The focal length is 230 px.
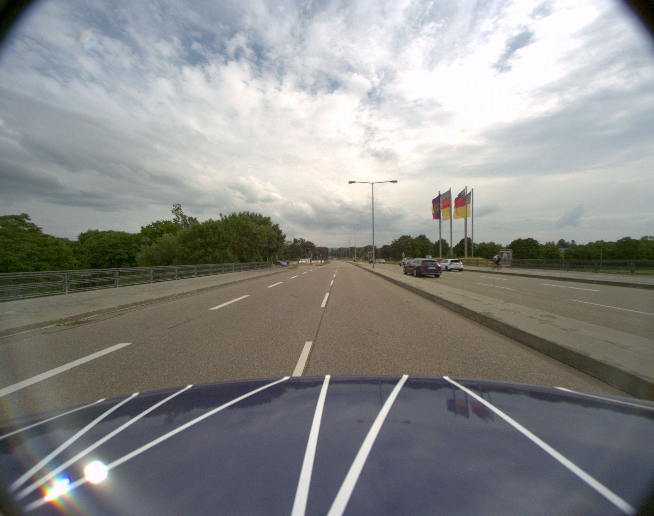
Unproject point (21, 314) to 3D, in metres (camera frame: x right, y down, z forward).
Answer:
(-9.63, 1.68, 7.19)

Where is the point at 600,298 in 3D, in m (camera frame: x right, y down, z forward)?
(11.07, 1.56, 9.34)

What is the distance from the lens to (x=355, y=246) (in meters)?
59.9

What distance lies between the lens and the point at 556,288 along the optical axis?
12601mm

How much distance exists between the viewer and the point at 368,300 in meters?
8.85

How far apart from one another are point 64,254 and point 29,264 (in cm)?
533

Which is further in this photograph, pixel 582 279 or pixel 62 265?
pixel 62 265

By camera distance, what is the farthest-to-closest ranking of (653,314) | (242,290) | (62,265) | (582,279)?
(62,265), (582,279), (242,290), (653,314)

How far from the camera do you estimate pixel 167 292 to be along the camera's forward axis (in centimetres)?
1157

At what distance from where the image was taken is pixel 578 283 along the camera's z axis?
47.9ft

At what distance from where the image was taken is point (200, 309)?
8323 millimetres

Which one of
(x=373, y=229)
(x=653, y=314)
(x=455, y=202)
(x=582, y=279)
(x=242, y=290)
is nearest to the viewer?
(x=653, y=314)

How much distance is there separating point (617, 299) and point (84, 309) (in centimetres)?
2002

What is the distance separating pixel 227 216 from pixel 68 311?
32.2 metres

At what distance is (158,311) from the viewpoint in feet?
27.3

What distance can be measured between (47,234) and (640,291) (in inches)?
2916

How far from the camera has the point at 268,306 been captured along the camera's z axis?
27.3 ft

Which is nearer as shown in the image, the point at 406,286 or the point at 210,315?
the point at 210,315

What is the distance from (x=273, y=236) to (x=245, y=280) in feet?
58.4

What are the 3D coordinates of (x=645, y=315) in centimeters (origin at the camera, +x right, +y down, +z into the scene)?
(898, 156, 650)

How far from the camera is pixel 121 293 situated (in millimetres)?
11132

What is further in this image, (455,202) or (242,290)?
(455,202)

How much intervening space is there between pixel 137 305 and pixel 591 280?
24.8 metres
